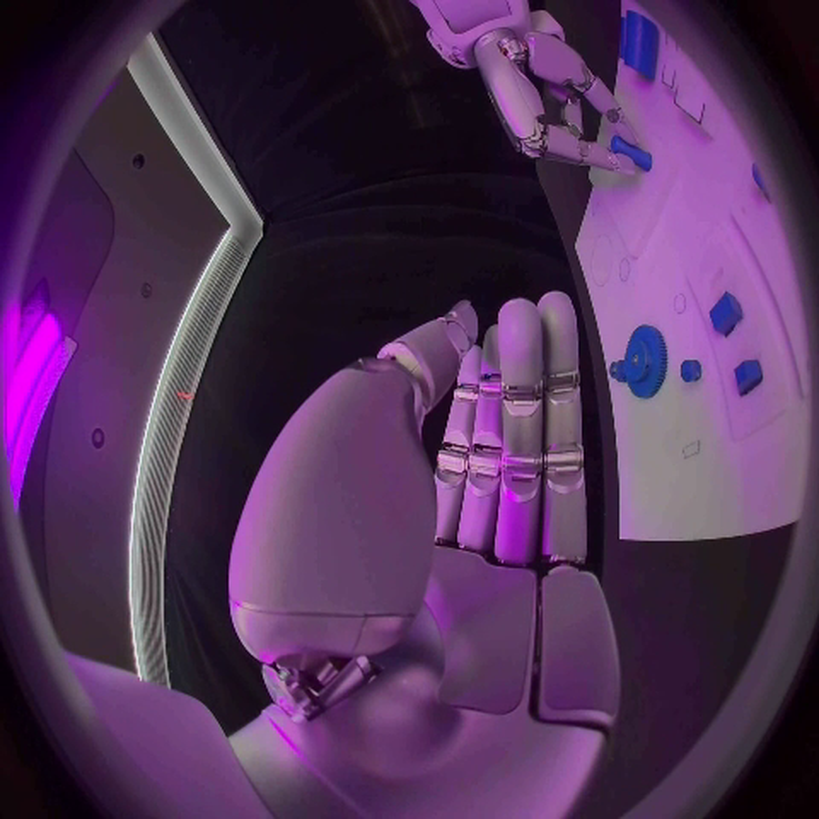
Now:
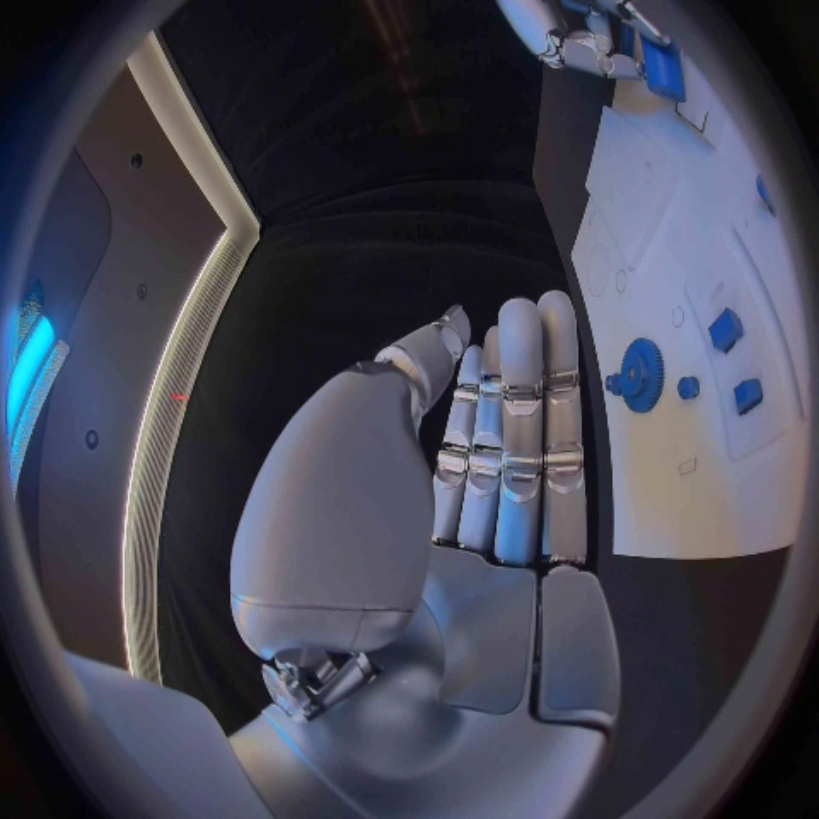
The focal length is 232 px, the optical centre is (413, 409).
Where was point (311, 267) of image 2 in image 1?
[315, 262]
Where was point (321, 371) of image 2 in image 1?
[327, 364]
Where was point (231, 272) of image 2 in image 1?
[234, 269]
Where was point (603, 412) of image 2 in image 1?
[608, 399]
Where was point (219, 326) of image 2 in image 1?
[223, 323]
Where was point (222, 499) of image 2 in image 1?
[228, 494]
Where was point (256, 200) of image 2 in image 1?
[259, 197]
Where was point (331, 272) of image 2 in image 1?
[336, 266]
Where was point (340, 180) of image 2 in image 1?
[343, 175]
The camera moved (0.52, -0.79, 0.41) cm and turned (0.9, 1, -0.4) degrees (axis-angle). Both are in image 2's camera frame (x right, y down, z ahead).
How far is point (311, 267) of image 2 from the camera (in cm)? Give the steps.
Match in image 1: (315, 262)
Lens distortion: too large to triangulate
Depth by eye: about 89.5 cm
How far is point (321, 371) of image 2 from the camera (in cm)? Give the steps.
Match in image 1: (327, 364)
Lens distortion: small
Without the rotation = (327, 364) rotated by (-0.9, -1, 0.4) degrees = (323, 367)
Disparity in y = 367 - 371 = -4 px, too small to triangulate
Depth by eye: about 72.3 cm
